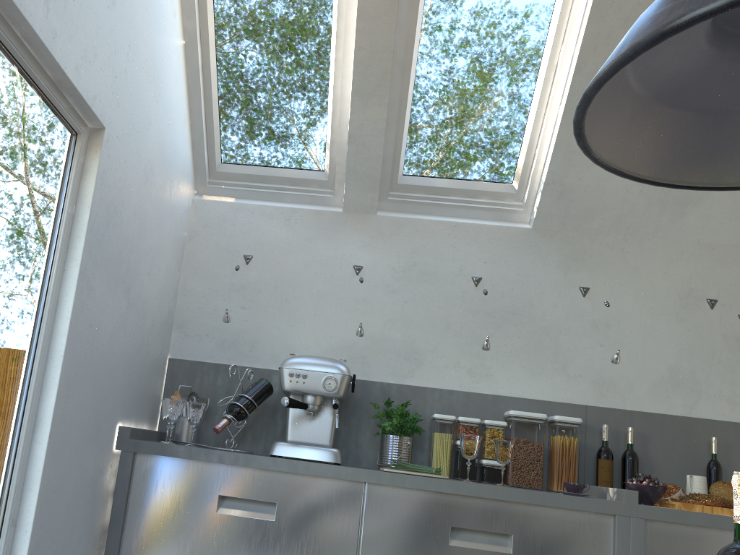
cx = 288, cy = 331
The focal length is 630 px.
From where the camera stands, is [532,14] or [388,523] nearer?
[388,523]

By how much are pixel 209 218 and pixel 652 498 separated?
2425mm

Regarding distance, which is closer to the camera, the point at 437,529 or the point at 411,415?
the point at 437,529

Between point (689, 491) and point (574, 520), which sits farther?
point (689, 491)

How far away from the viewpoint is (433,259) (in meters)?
3.27

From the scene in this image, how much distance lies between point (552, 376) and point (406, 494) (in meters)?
1.09

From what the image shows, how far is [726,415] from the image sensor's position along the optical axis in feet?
9.85

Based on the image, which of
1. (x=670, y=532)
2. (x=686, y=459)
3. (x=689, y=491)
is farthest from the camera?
(x=686, y=459)

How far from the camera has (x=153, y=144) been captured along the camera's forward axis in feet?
9.04

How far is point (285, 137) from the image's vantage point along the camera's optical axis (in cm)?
335

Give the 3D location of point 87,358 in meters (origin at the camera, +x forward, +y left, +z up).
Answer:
(2.28, 0.74, -0.10)

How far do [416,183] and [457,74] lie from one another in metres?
0.57

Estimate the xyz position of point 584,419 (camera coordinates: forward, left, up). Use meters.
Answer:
(3.04, -1.41, -0.42)

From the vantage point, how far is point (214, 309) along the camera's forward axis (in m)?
3.31

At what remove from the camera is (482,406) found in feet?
10.1

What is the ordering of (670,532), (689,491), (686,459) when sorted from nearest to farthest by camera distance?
(670,532), (689,491), (686,459)

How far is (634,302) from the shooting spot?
10.3ft

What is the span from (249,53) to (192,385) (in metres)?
1.68

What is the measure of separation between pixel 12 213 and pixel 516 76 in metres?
2.38

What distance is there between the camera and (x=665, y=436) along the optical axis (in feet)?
9.83

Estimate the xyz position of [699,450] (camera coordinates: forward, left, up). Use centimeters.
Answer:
(297, -191, -56)

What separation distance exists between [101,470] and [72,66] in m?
1.49

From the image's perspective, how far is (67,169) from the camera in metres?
2.16
